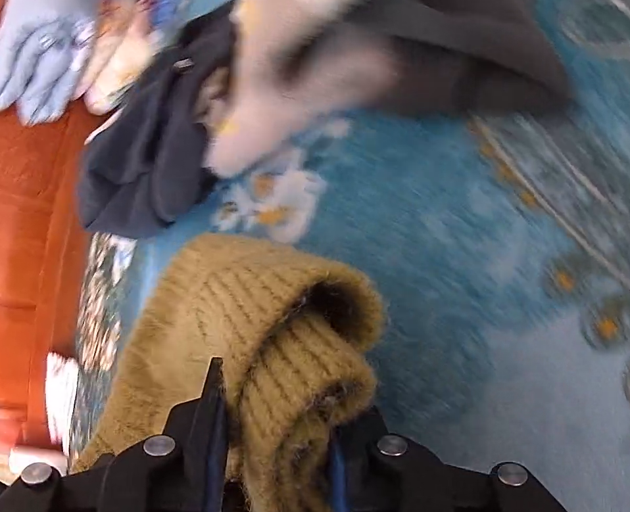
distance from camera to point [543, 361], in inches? About 5.2 in.
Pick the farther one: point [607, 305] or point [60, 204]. Point [60, 204].
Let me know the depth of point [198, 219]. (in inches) About 16.6 in.
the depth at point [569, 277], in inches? About 5.2 in.
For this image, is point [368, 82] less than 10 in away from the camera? Yes.
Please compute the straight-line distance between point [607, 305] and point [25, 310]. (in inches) About 42.3 in.
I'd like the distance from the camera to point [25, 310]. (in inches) About 31.7 in.
